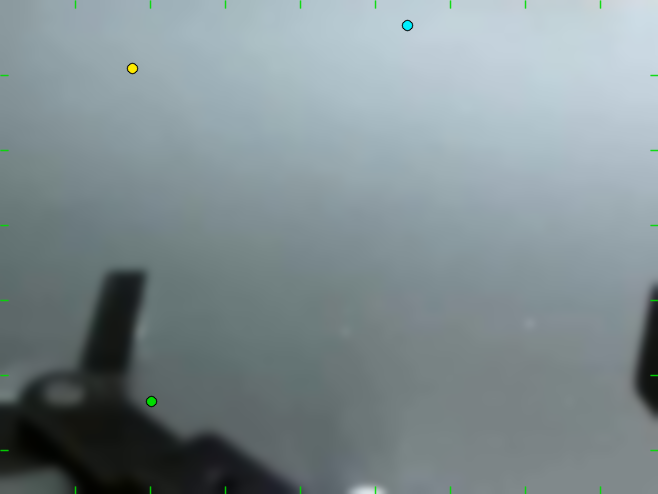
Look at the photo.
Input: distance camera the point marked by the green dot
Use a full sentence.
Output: The point marked by the green dot appears at a camera distance of 22.1 inches.
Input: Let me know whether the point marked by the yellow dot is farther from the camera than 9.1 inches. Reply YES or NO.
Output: YES
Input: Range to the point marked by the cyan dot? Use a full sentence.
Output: From the lens, the point marked by the cyan dot is about 22.5 inches away.
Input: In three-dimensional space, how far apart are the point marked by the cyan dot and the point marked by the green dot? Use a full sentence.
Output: The segment joining the point marked by the cyan dot and the point marked by the green dot has a length of 11.0 inches.
